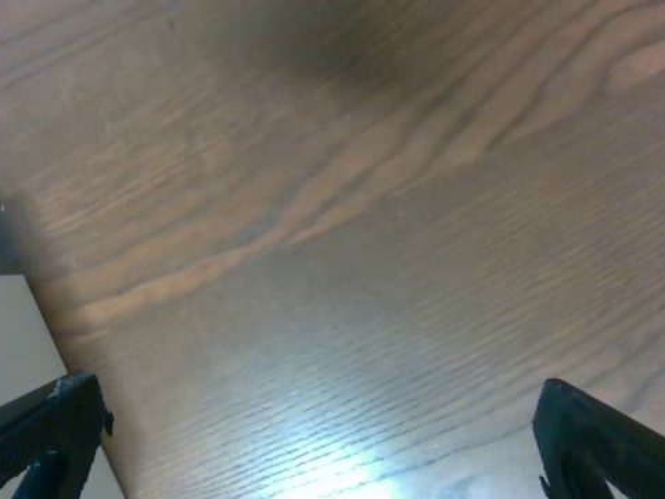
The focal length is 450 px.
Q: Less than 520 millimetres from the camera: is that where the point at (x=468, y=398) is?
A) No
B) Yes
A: B
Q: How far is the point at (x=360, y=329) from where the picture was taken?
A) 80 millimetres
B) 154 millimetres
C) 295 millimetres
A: C
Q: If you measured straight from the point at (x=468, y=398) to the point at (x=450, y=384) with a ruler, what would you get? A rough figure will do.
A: 14 millimetres
